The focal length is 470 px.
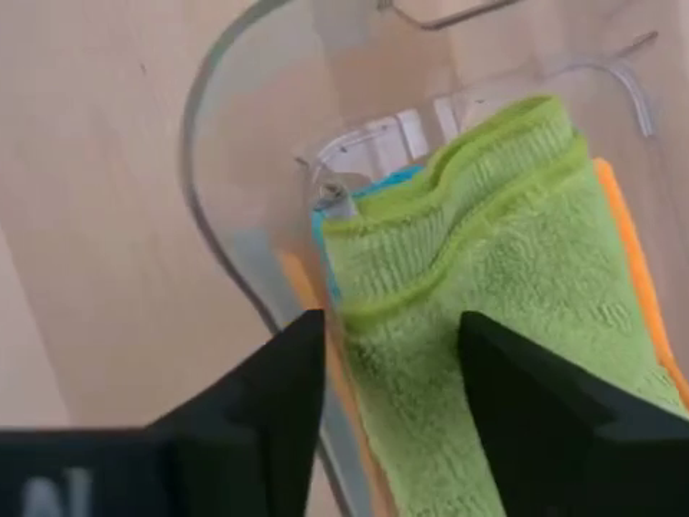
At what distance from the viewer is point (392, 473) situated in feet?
0.366

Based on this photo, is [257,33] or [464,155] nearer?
[464,155]

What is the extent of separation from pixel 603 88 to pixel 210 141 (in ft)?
0.524

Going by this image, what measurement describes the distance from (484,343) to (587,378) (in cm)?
2.1

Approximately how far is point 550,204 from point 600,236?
1.6cm

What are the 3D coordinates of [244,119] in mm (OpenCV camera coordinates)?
(-39, -54, 184)

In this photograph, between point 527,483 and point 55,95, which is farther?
point 55,95

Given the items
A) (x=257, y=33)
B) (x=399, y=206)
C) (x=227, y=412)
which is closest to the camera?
(x=227, y=412)

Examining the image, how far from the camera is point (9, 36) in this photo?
7.09 inches

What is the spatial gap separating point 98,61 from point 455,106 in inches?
5.53

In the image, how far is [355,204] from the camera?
11.1 cm

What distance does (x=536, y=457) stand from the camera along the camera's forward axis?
72 millimetres

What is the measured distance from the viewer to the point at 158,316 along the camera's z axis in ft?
0.622

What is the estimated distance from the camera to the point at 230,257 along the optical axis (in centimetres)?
18.8

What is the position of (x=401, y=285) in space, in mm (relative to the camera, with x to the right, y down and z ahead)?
(13, 6, 106)

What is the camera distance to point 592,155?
0.617ft

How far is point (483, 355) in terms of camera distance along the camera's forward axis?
9.1 cm

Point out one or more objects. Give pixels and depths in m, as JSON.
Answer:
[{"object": "green towel", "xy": [516, 273], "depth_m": 0.113}]
